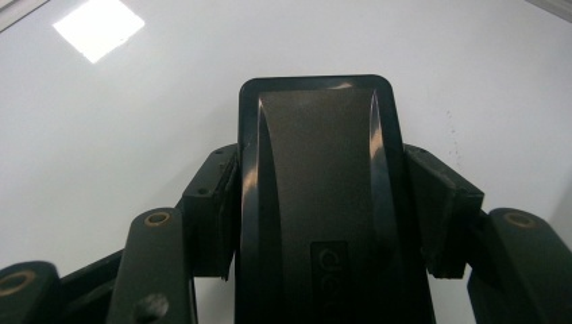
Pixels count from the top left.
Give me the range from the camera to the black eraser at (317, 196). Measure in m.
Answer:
Roughly 0.077 m from the viewpoint.
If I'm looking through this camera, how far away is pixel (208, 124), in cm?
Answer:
12.3 cm from the camera.
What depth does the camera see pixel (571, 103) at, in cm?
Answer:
Maybe 12.4 cm.
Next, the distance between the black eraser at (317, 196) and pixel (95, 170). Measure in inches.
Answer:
Just about 3.7 in.
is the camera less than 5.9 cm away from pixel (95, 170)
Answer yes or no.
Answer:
No.
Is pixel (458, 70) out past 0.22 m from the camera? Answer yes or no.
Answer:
No.
